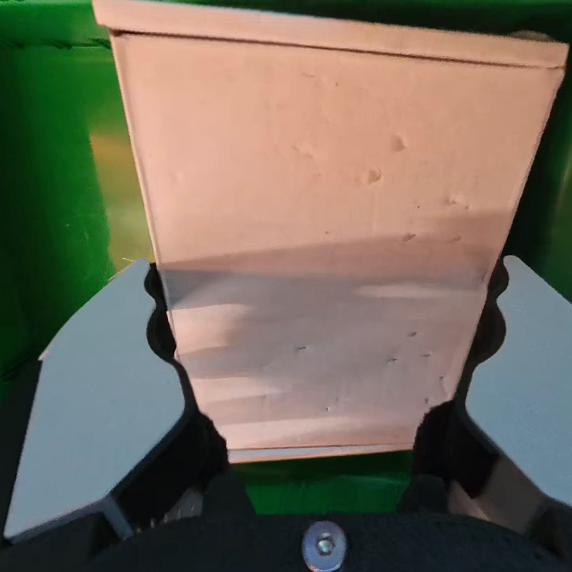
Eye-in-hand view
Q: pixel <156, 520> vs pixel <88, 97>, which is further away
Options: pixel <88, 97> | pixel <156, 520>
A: pixel <88, 97>
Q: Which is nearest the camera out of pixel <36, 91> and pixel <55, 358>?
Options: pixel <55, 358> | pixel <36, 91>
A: pixel <55, 358>
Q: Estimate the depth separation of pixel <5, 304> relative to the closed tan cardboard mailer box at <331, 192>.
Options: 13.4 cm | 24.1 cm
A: 13.4 cm
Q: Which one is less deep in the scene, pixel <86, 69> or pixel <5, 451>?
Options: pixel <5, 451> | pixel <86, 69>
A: pixel <5, 451>
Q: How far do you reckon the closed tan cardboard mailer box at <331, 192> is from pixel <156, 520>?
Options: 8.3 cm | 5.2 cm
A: 8.3 cm
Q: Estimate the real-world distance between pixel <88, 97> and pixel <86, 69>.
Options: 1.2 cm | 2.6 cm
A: 1.2 cm
